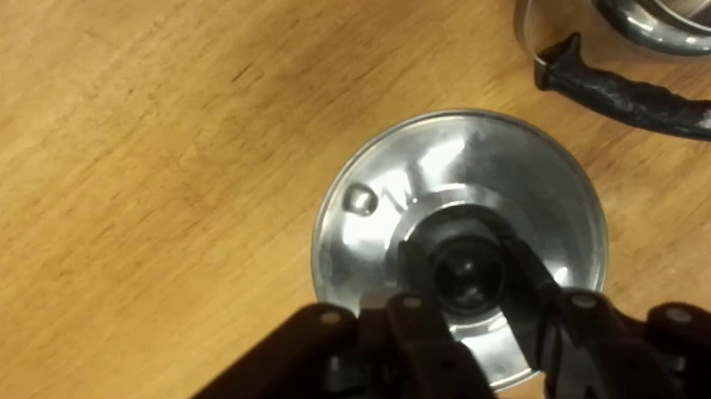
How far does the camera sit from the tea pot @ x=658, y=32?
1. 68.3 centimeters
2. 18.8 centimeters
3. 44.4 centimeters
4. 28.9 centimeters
2. 18.8 centimeters
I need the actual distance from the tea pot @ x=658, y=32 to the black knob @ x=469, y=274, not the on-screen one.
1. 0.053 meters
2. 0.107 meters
2. 0.107 meters
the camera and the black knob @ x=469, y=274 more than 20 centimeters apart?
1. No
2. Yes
1. No
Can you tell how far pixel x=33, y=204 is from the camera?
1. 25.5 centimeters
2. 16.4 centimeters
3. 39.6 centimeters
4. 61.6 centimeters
1. 25.5 centimeters
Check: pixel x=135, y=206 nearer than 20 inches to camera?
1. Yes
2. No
1. Yes
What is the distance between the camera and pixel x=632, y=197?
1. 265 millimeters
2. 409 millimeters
1. 265 millimeters
